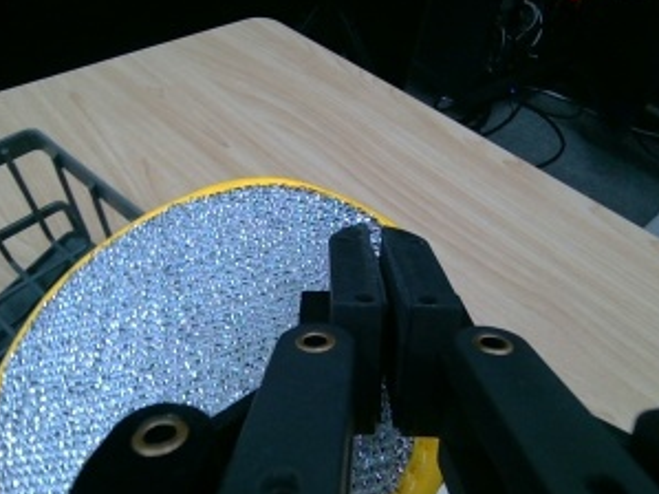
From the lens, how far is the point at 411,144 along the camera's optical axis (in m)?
0.389

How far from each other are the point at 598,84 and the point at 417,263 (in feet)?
5.456

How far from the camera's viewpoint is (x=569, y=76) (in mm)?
1685

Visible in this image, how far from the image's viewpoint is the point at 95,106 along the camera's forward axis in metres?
0.387

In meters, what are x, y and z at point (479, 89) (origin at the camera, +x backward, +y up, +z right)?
(-1.507, 0.497, 0.473)

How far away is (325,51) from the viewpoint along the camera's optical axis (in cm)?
48.1

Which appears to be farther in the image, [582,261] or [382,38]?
[382,38]

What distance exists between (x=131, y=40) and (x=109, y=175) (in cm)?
73.5

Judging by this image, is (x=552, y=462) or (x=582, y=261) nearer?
(x=552, y=462)

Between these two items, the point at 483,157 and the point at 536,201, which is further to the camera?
the point at 483,157

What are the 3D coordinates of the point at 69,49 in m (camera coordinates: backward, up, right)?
(-0.849, 0.349, -0.460)

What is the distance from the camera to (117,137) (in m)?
0.363

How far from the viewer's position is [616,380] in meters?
0.259

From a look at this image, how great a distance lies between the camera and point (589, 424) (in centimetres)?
5.5

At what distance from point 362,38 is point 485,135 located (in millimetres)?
493

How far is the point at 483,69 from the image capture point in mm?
1473

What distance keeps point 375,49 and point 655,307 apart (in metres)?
1.306
